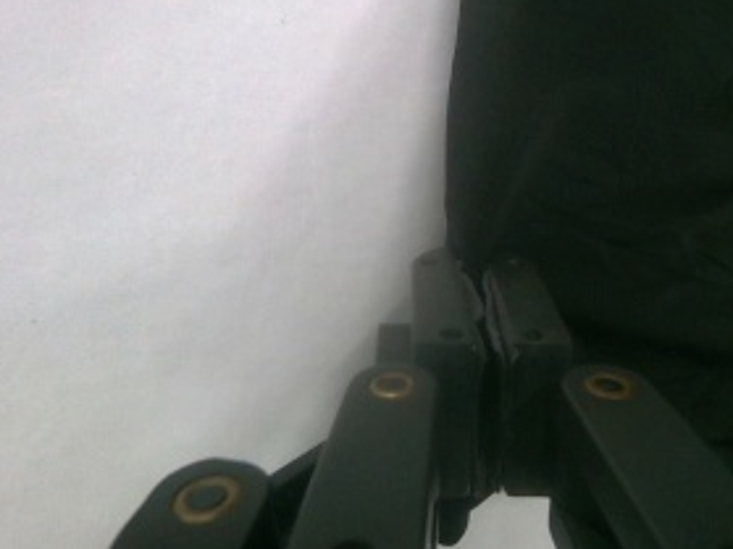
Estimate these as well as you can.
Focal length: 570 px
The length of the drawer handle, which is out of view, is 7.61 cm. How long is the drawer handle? 7.61 cm
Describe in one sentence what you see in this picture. A dark gripper with brass-coloured rings at its joints reaches over a plain white surface, with its jaws close together beside a large piece of dark fabric.
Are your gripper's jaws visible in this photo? Yes, the gripper's jaws can be seen.
What's the range from the camera to pixel x=98, y=342? 12 cm
Is pixel x=93, y=253 located more distant from the camera compared to the cloth at x=708, y=143? No
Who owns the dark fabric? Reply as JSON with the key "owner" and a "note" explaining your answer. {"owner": null, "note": "I can't tell from the photo who owns it."}
Tell me the distance between the camera and pixel x=689, y=66. 17 cm
What depth does the camera see pixel x=503, y=282 at? 10 cm
